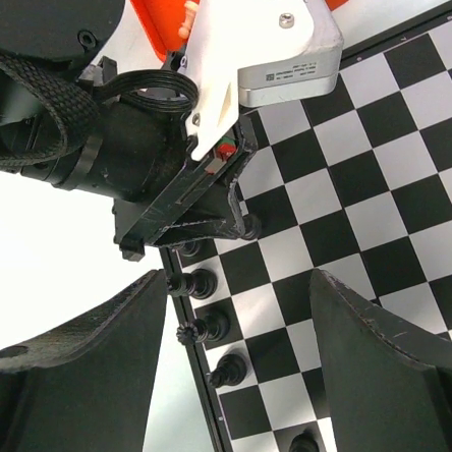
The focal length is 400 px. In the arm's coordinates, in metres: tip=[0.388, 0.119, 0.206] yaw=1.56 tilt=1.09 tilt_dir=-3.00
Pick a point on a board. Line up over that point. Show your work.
Board: at (419, 159)
Going straight down, the gripper lands at: (300, 291)
Gap right in the image ≈ 0.092 m
Gap up in the image ≈ 0.095 m
Image right, in the arm's axes = (cos(yaw), sin(yaw)) = (cos(1.56), sin(1.56)) = (0.011, 1.000)
Image up, in the arm's axes = (-sin(yaw), cos(yaw)) = (-1.000, 0.011)
Move = gap right * image right + gap up * image up = 0.092 * (0.011, 1.000) + 0.095 * (-1.000, 0.011) = (-0.094, 0.093) m
Target = tip + move = (0.388, 0.119) + (-0.094, 0.093) = (0.294, 0.212) m
Length of the move = sqrt((-0.094)^2 + 0.093^2) = 0.132 m
Lined up to begin with (within 0.02 m)? 0.132 >= 0.02, so no
